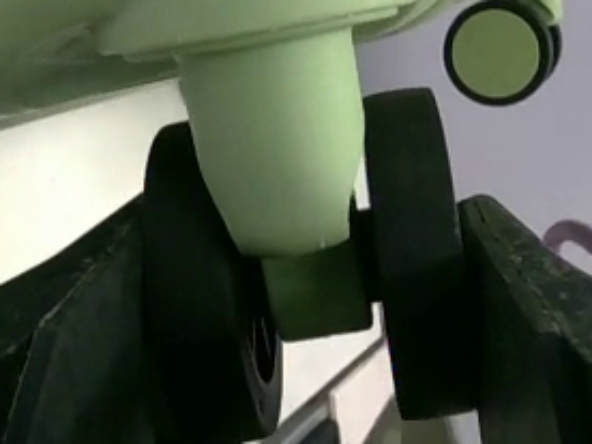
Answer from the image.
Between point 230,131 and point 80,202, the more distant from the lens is point 80,202.
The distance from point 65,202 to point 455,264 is 33.0 cm.
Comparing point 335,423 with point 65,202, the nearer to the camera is point 65,202.
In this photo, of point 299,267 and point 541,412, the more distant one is point 299,267.
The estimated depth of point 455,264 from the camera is 12.4 cm.
